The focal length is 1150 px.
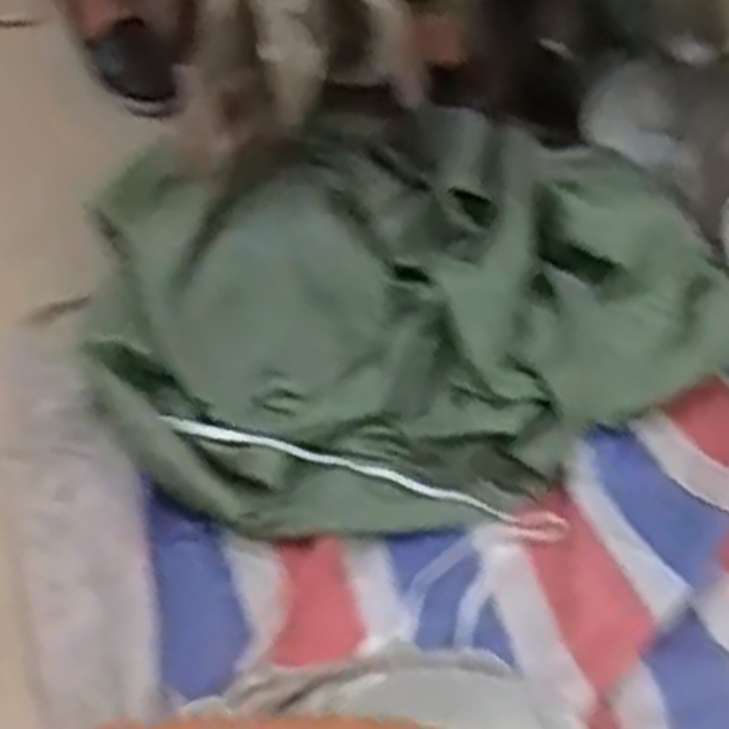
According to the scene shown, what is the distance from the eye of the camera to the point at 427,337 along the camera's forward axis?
1062mm

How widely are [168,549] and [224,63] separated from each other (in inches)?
17.36

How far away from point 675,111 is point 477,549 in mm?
606

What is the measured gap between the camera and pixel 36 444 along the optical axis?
40.85 inches

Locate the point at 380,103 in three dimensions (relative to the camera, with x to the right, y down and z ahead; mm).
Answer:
(18, -276, 1249)

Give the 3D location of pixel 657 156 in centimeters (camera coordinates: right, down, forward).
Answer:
(33.3, -23.5, 131.3)

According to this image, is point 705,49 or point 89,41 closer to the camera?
point 705,49

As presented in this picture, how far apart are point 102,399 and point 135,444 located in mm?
58

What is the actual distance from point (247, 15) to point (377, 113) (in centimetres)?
26.9

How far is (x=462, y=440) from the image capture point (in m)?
1.01

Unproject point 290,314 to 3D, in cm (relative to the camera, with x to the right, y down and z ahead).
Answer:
(-6.6, -4.4, 104.9)

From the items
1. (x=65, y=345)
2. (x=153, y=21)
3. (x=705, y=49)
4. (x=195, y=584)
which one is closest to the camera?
(x=195, y=584)

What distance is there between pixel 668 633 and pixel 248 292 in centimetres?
46.9

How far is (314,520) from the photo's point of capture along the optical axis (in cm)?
100.0

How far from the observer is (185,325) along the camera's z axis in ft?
3.38

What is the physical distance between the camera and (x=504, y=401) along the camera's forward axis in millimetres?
1023

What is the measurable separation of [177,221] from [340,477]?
0.28 m

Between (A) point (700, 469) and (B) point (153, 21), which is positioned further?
(B) point (153, 21)

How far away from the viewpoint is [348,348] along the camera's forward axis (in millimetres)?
1058

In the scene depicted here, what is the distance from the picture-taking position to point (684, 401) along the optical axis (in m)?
1.09

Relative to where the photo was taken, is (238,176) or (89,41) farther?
(89,41)

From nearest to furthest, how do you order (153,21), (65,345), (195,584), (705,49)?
(195,584)
(65,345)
(705,49)
(153,21)

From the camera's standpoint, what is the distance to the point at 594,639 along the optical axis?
96.4 centimetres
